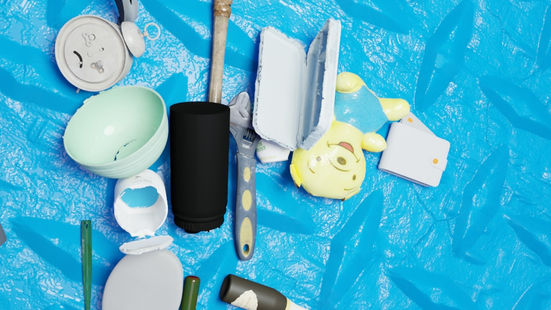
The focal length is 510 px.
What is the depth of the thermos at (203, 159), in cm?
75.5
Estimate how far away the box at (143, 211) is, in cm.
71.7
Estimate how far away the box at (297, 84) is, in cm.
77.6
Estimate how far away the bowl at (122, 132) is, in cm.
73.2
